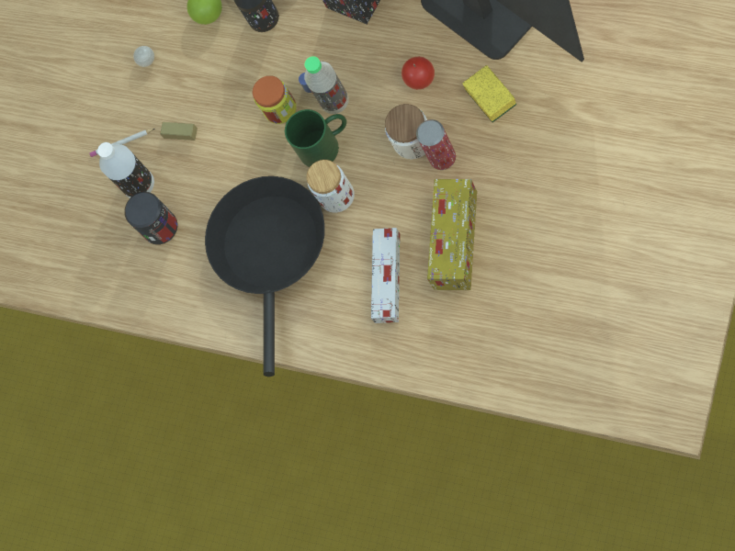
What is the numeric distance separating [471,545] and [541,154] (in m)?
1.031

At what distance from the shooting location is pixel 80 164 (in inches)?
141.69

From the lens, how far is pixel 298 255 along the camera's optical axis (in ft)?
11.243

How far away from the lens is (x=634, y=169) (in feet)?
10.934

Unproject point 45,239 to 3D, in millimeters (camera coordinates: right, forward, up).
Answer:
(-646, 3565, 73)

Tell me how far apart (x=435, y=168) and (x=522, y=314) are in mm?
343

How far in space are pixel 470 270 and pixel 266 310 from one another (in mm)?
392

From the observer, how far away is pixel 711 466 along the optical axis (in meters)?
3.913

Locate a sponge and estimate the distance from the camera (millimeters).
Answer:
(489, 94), 3408 millimeters

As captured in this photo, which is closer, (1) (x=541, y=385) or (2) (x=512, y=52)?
(1) (x=541, y=385)

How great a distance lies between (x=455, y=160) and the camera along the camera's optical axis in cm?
341.3

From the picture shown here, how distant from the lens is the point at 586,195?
10.952 feet

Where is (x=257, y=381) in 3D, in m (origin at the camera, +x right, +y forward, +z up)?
(-0.260, 4.211, -0.252)

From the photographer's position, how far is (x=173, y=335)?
11.281 feet

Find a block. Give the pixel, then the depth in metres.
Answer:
(178, 130), 3.543 metres

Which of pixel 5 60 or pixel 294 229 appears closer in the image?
pixel 294 229

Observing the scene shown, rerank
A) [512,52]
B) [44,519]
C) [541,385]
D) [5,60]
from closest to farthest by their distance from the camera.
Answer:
[541,385], [512,52], [5,60], [44,519]

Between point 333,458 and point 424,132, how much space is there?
107.8 cm

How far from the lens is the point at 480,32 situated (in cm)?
347.9
